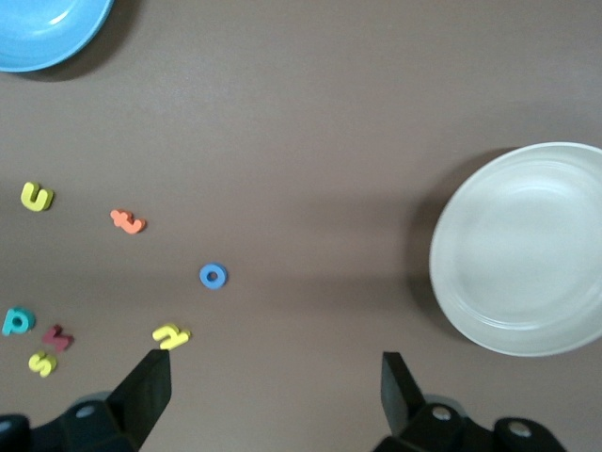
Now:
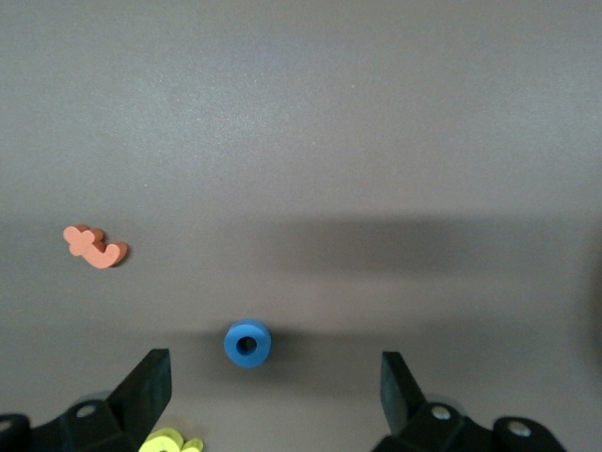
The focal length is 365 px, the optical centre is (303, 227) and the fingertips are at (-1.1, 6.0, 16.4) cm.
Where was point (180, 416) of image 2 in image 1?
[176, 316]
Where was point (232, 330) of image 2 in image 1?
[205, 267]
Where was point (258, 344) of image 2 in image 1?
[218, 276]
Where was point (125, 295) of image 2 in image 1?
[144, 248]
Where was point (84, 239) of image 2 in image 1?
[122, 217]
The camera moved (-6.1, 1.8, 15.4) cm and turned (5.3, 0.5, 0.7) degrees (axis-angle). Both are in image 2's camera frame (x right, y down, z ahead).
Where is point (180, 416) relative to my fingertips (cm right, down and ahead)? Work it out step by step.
In image 1: (176, 316)
Lens distortion: small
With the camera's turn undone = (176, 316) rotated by (-5.3, -0.5, -0.7) degrees = (170, 355)
Parallax in y = 355 - 416 = -61 px
Pixels from centre = 355 - 227 = 128 px
Depth = (focal length · move down - pixels from centre · move ahead) / parallax = (365 · 1.8 - 128 · 15.4) / (-61) = (657 - 1971.2) / (-61) = -1314.2 / (-61) = 21.5 cm
Right of the camera ≈ -7.3 cm
Down from the camera ≈ 11.3 cm
From the fingertips = (right, down, depth) - fingertips = (-7.3, 11.3, 21.5) - (-1.1, 6.0, 16.4) = (-6.2, 5.3, 5.1) cm
Between the fingers? no
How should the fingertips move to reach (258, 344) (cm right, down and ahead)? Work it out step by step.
In image 1: (218, 276)
Lens distortion: small
With the camera's turn undone = (218, 276) rotated by (-5.3, -0.5, -0.7) degrees = (214, 312)
Parallax in x = 214 - 258 = -44 px
Pixels from centre = 214 - 303 = -89 px
Depth = (focal length · move right - pixels from centre · move ahead) / parallax = (365 · (-6.1) - (-89) · 15.4) / (-44) = (-2226.5 - (-1370.6)) / (-44) = -855.9 / (-44) = 19.5 cm
Right of the camera = (x - centre x) · depth / focal length = (258 - 303) · 19.5 / 365 = -2.4 cm
Down from the camera = (y - centre y) · depth / focal length = (344 - 227) · 19.5 / 365 = 6.3 cm
From the fingertips = (right, down, depth) - fingertips = (-2.4, 6.3, 19.5) - (-1.1, 6.0, 16.4) = (-1.3, 0.3, 3.1) cm
Between the fingers? no
